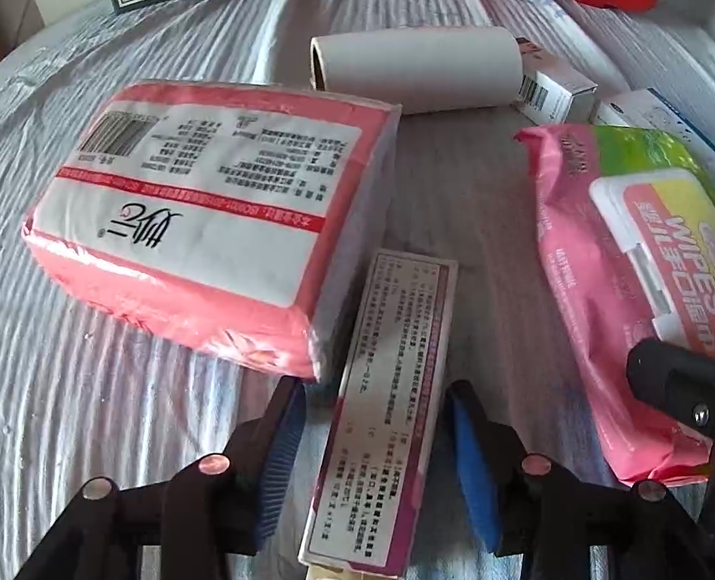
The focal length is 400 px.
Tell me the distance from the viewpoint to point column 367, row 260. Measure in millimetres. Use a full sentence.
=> Point column 367, row 260 appears at a camera distance of 131 millimetres.
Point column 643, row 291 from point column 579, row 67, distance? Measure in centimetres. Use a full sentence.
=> The straight-line distance between point column 643, row 291 and point column 579, row 67 is 22.0 centimetres.
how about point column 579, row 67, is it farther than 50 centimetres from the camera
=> no
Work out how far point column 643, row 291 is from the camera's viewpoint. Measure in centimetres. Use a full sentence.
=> In camera coordinates, point column 643, row 291 has a depth of 10.6 centimetres.
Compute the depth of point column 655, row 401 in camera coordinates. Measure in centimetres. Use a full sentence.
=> Along the camera's viewing axis, point column 655, row 401 is 8.7 centimetres out.
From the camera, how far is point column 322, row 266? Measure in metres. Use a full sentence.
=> Along the camera's viewing axis, point column 322, row 266 is 0.095 metres out.
